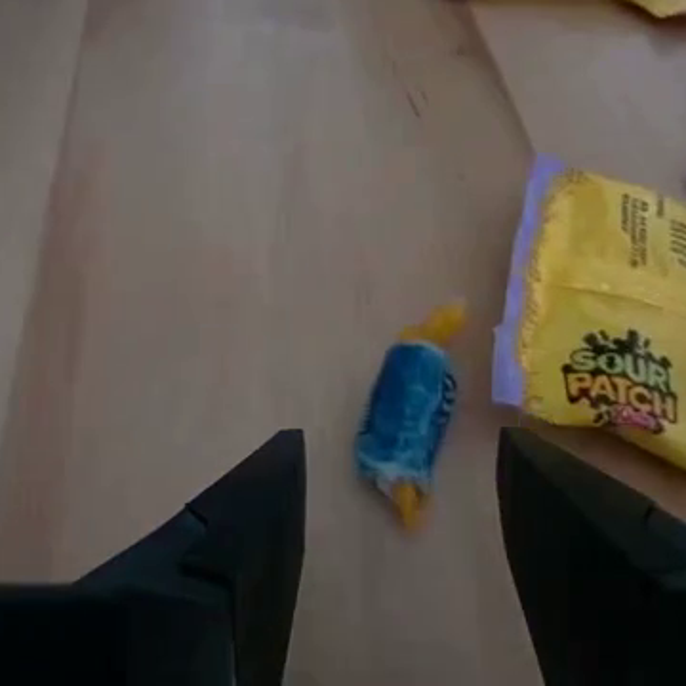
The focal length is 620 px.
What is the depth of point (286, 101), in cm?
19.3
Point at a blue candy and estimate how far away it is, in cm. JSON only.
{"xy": [408, 414], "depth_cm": 12.0}
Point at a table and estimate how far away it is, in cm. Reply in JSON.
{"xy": [0, 286], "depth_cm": 15.3}
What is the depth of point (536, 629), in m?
0.088
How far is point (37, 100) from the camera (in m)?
0.194
